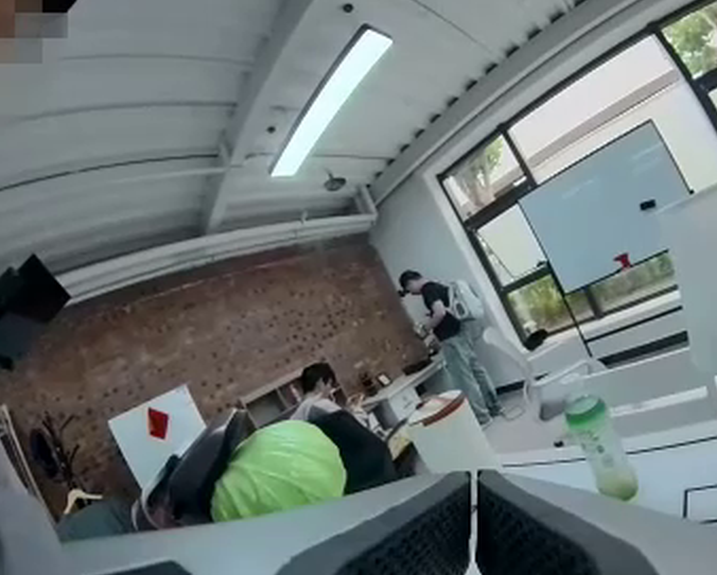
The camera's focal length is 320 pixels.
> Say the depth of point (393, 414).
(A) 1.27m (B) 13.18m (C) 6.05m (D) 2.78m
(D)
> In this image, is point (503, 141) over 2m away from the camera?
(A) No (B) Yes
(B)
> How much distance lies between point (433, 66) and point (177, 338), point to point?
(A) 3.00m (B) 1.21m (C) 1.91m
(A)
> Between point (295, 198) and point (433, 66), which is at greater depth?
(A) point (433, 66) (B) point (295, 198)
(B)
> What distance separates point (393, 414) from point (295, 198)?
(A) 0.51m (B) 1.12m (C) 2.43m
(C)
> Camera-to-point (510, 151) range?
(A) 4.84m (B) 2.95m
(B)
